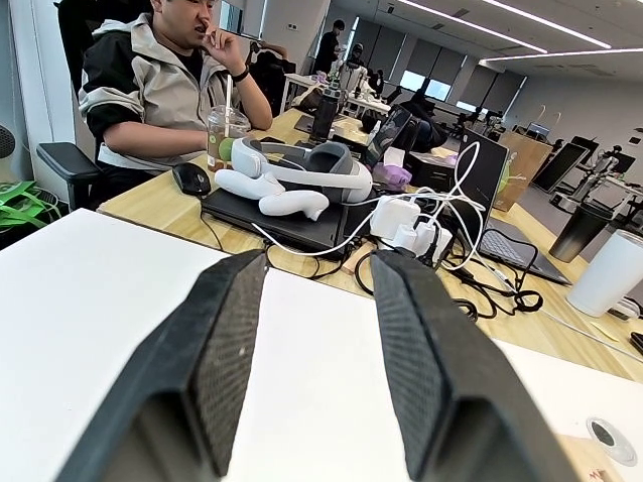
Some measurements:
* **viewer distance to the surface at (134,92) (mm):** 799
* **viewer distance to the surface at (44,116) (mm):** 1154
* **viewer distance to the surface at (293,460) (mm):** 240
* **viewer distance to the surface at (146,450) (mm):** 48
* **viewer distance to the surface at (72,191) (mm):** 773
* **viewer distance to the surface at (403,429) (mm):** 70
